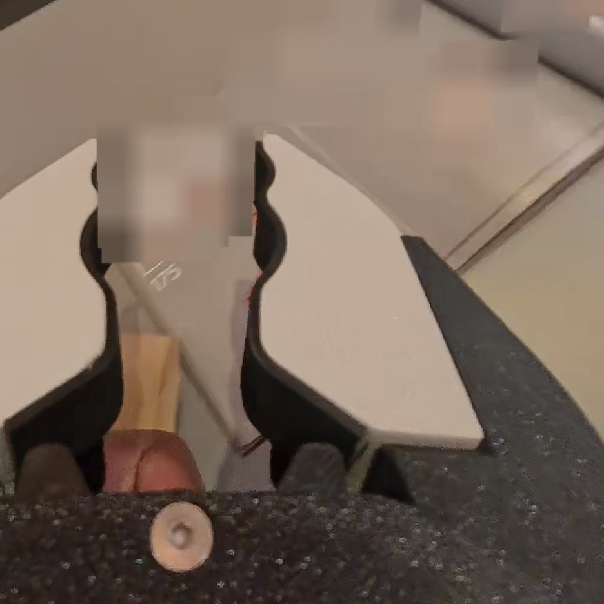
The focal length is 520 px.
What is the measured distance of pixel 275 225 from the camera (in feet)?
0.319

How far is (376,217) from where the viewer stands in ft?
0.336

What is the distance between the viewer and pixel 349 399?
0.074 meters

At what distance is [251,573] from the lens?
0.054 m

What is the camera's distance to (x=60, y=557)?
0.168 feet

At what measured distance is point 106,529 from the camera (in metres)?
0.054
